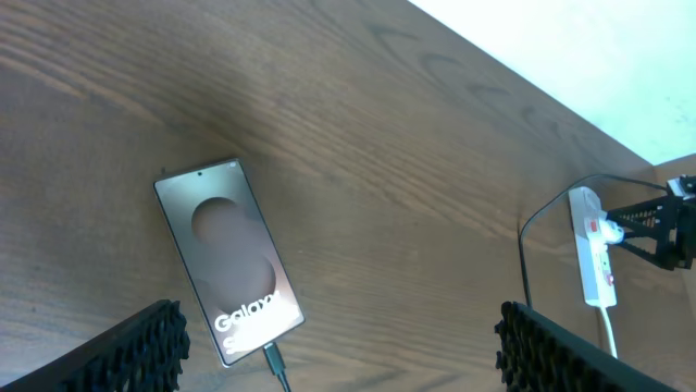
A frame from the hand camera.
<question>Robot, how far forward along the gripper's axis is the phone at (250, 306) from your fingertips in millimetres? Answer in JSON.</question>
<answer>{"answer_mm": 158}</answer>
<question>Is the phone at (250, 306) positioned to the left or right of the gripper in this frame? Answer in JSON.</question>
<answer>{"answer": "left"}</answer>
